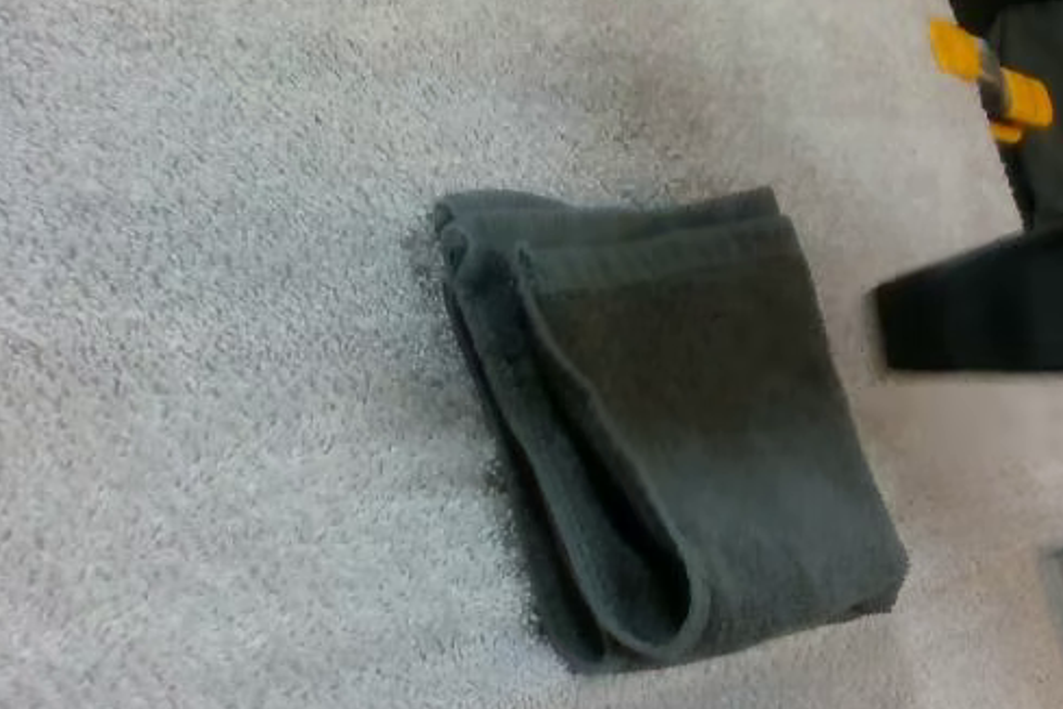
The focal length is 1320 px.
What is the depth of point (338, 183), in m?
0.36
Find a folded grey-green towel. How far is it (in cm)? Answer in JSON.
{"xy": [681, 436], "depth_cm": 40.1}
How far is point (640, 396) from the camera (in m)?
0.39
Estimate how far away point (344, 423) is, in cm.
33.7
